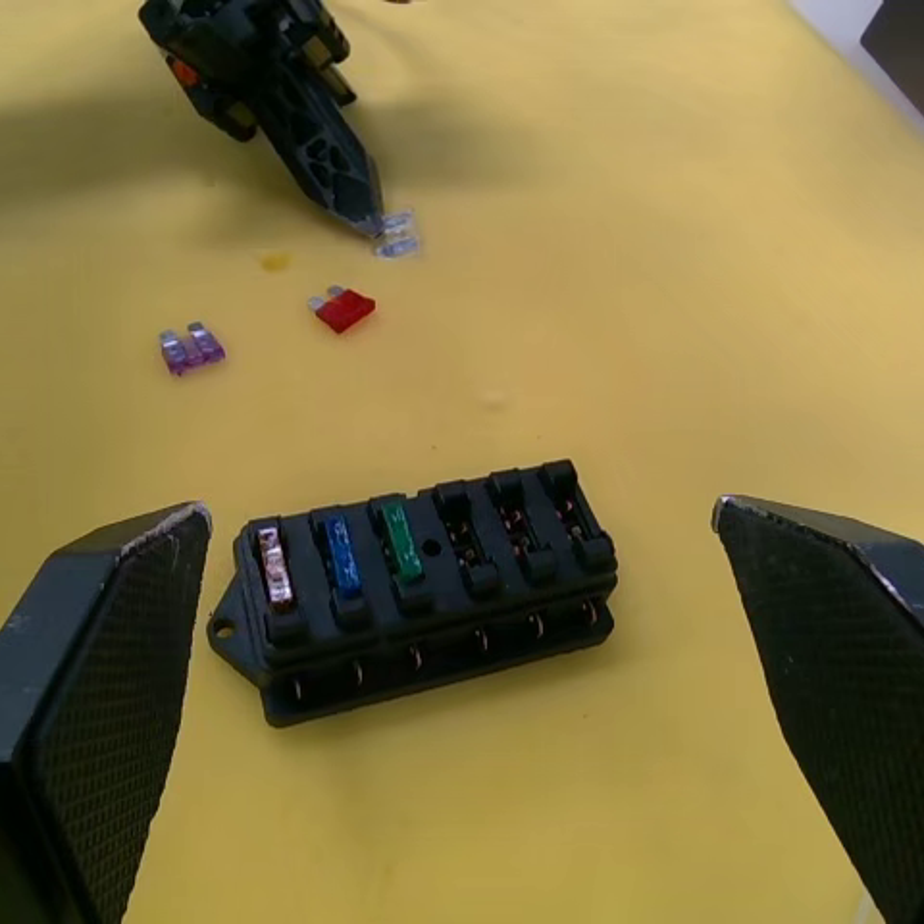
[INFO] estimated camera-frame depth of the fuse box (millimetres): 190
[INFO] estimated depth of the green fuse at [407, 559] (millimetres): 189
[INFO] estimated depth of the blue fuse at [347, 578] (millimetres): 184
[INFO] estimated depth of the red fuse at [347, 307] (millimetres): 274
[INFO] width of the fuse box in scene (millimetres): 51
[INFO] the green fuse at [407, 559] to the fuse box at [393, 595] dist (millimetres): 10
